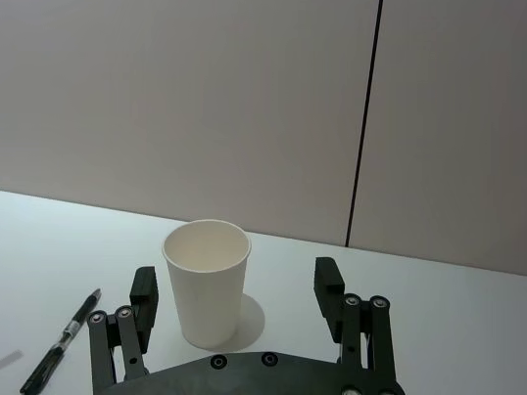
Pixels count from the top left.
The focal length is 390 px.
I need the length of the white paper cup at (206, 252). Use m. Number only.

0.13

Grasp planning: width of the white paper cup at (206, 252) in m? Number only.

0.07

